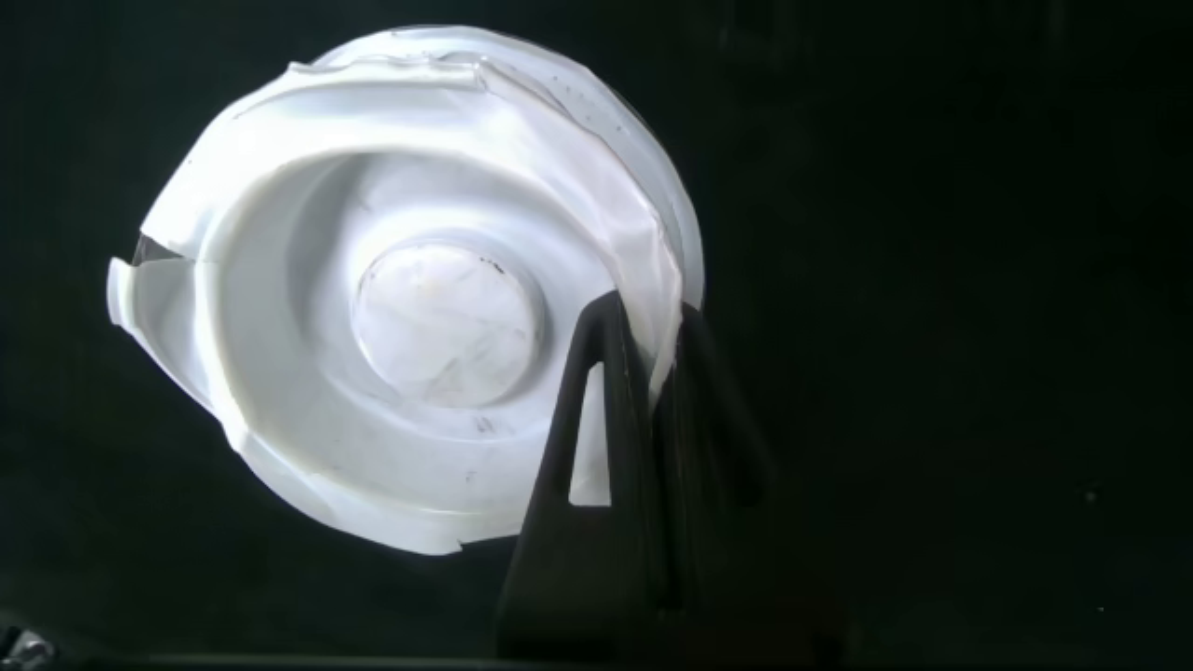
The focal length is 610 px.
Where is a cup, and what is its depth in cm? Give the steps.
Location: (412, 319)
Endpoints: (237, 452), (609, 86)
Size in the image = √((609 − 237)² + (452 − 86)²) = 522 px
True size ≈ 10.5 cm
Depth = focal length × true size ÷ size in the image = 610 × 10.5 ÷ 522 = 12.3 cm
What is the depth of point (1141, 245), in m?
0.14
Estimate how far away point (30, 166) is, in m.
0.16
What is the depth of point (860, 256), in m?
0.15
